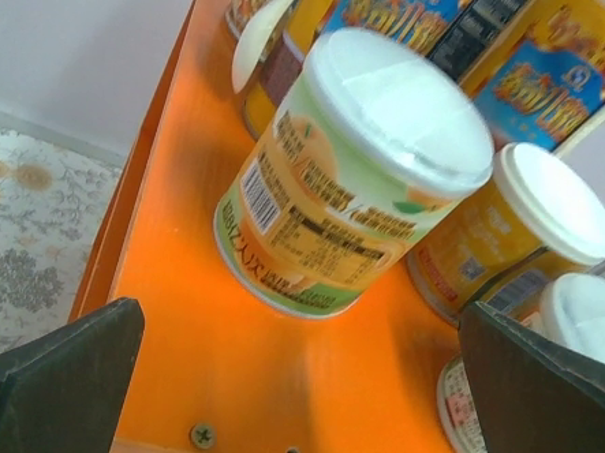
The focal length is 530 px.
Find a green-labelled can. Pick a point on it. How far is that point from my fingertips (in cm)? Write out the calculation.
Where the fingertips would meet: pixel (294, 314), depth ≈ 14.9 cm
Green-labelled can: pixel (346, 186), depth ≈ 16.6 cm
Ahead = object depth − fingertip depth = 16.6 − 14.9 = 1.7 cm
Right of the fingertips ≈ 1.6 cm
Down from the fingertips ≈ -3.8 cm
Distance = √(ahead² + right² + down²) = √(1.7² + 1.6² + (-3.8)²) = 4.5 cm
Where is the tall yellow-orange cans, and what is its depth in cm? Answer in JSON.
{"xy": [578, 49], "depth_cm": 23.6}
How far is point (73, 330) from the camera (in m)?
0.12
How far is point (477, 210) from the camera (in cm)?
23.2
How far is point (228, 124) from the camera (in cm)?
26.6
